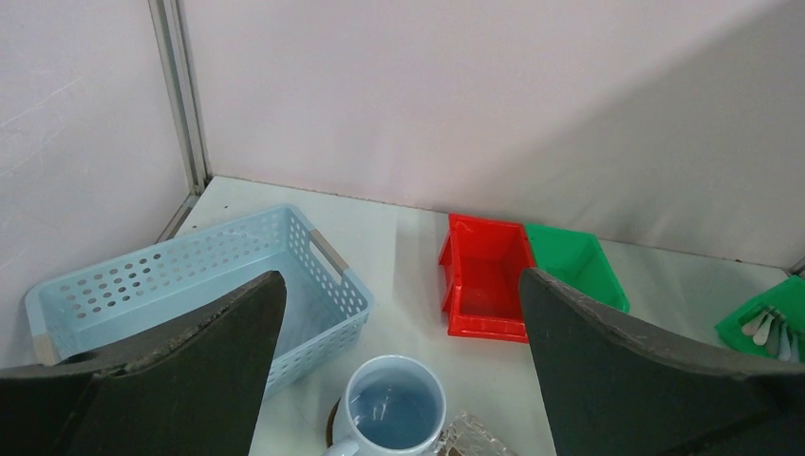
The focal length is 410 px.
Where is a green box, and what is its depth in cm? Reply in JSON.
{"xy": [569, 252], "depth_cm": 65.9}
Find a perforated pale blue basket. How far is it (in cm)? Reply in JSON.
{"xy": [107, 301], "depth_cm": 46.7}
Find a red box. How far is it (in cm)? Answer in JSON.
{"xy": [484, 258], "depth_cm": 66.8}
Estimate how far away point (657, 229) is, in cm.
77.1
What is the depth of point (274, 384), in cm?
43.6
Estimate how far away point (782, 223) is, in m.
0.753
